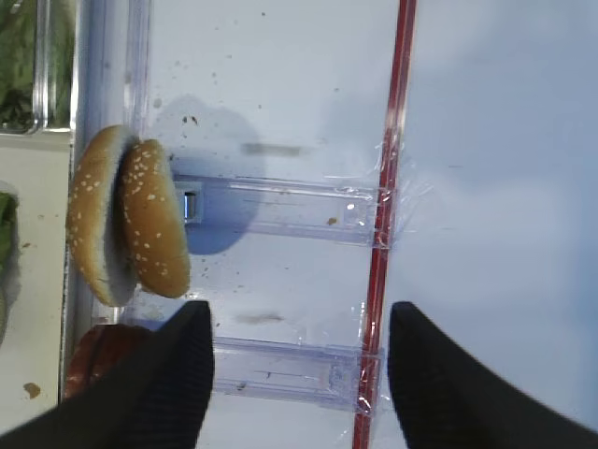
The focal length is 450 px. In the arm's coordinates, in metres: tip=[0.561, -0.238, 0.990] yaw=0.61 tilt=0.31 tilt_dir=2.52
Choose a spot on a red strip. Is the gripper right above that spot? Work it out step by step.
Red strip: pixel (395, 112)
Where the gripper would land: (326, 236)
Error right in the picture ≈ 0.041 m
Error up in the picture ≈ 0.080 m
Picture right, in the arm's axes = (cos(yaw), sin(yaw)) = (cos(0.61), sin(0.61)) = (0.820, 0.573)
Picture up, in the arm's axes = (-sin(yaw), cos(yaw)) = (-0.573, 0.820)
Move = error right × picture right + error up × picture up = 0.041 × (0.820, 0.573) + 0.080 × (-0.573, 0.820) = (-0.012, 0.089) m
Goal = tip + move = (0.561, -0.238) + (-0.012, 0.089) = (0.549, -0.149) m
Distance to move = √((-0.012)² + 0.089²) = 0.090 m
Lined up (within 0.02 m)? 0.090 ≥ 0.02, so no
